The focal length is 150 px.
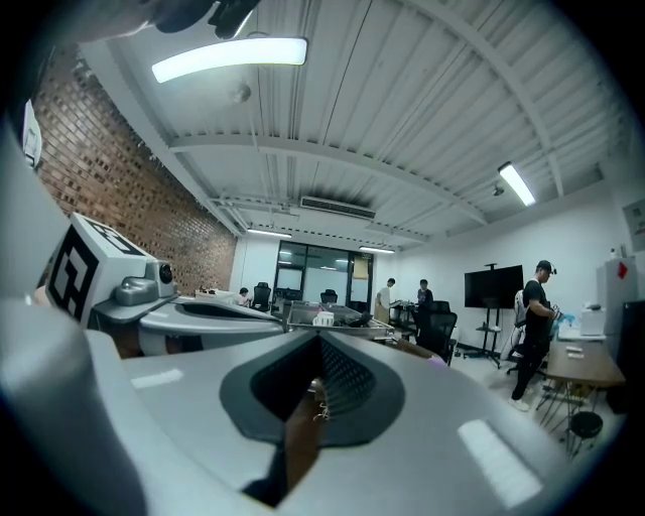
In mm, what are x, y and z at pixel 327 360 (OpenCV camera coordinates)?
(4, 85, 99)

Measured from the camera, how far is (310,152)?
194.5 cm

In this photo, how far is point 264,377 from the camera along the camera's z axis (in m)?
0.062

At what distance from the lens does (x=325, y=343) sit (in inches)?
3.99

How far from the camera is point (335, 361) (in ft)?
0.299

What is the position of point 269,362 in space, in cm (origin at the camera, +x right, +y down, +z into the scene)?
(-2.8, 6.3, 6.9)

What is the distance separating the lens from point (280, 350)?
0.083 m

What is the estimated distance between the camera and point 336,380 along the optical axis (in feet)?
0.287

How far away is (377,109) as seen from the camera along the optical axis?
1.353 m

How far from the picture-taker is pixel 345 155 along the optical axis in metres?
2.016

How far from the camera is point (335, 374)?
0.090 meters
